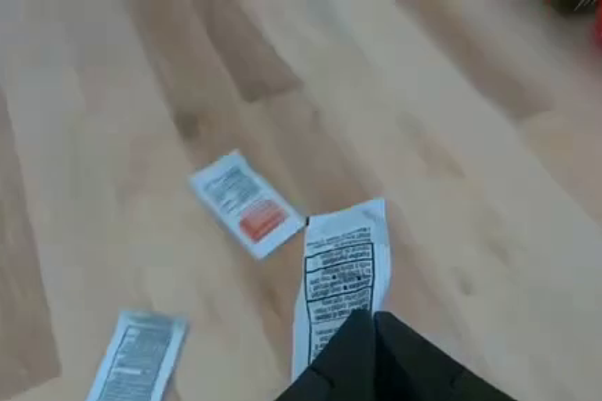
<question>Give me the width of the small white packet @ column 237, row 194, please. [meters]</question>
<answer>~0.031 meters</answer>
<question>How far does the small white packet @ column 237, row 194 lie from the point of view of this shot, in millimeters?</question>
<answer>~239 millimeters</answer>
